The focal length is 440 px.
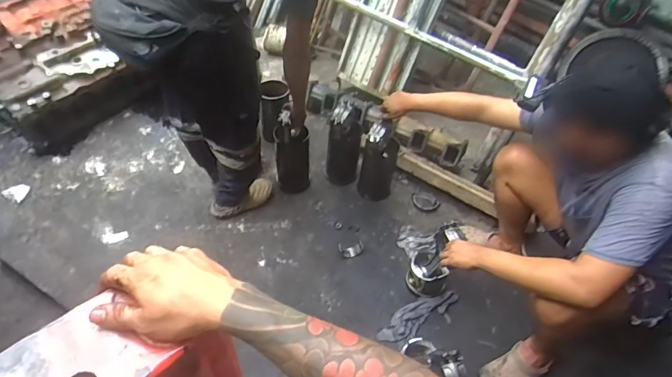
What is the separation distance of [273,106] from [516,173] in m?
1.036

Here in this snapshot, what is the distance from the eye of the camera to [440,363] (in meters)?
1.059

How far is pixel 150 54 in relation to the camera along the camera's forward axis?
104.7 cm

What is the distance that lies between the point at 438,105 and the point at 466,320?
2.396ft

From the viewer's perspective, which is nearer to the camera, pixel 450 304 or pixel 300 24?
pixel 300 24

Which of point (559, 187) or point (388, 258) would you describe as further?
point (388, 258)

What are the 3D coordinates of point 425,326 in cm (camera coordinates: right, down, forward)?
(30.1, 46.4, 148.4)

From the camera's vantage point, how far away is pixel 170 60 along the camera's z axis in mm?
1255

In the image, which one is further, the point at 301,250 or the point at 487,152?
the point at 487,152

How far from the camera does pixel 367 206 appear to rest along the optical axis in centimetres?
180.5

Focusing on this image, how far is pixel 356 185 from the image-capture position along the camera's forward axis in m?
1.861

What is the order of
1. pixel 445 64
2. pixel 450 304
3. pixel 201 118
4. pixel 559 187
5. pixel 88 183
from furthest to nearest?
pixel 445 64
pixel 88 183
pixel 450 304
pixel 201 118
pixel 559 187

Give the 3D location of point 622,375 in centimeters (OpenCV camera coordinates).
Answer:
(85.9, 56.0, 132.0)

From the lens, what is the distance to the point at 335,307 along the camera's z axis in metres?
1.522

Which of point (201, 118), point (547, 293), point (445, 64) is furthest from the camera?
point (445, 64)

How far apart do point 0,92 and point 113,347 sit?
1.725 metres

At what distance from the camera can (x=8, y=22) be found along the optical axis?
6.044 ft

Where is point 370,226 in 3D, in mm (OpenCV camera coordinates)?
(137, 153, 1751)

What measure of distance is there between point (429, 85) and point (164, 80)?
1483 mm

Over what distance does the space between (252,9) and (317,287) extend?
1.789m

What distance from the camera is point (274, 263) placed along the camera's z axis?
1.607 meters

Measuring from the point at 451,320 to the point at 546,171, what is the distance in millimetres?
602

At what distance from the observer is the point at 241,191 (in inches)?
66.91
